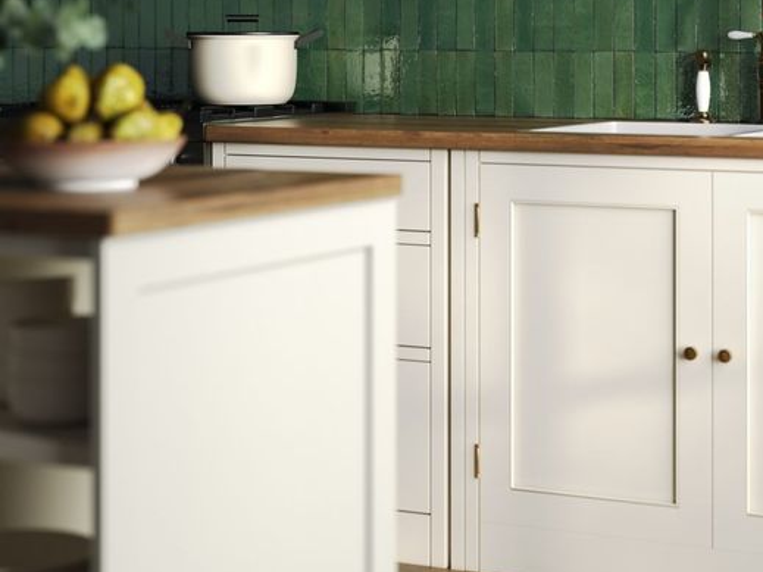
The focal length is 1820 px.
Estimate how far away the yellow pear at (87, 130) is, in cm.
238.3
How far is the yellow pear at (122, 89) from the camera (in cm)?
241.6
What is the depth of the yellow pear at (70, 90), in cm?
239.3
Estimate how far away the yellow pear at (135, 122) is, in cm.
240.8
